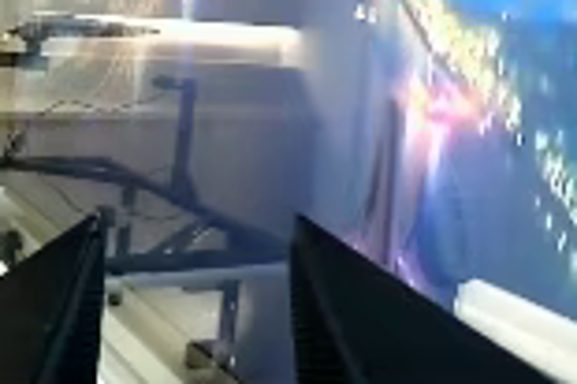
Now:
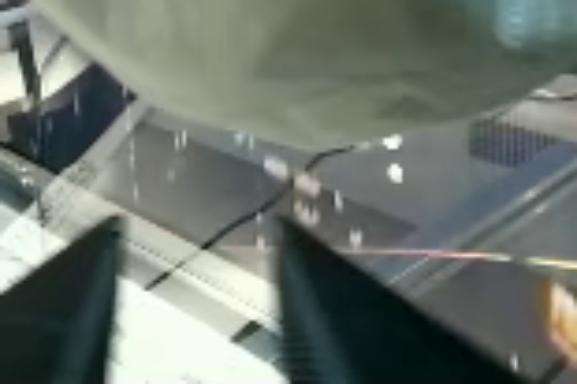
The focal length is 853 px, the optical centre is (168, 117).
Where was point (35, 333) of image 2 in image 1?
on the gripper
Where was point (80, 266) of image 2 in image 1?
on the gripper
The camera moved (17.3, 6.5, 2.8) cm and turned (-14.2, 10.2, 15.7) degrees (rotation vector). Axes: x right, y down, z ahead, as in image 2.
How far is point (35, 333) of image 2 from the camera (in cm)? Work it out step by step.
Match in image 1: it moves with the camera, so can't triangulate
Estimated depth: about 11.3 cm
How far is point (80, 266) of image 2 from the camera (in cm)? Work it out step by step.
Match in image 1: it moves with the camera, so can't triangulate
Estimated depth: about 13.8 cm
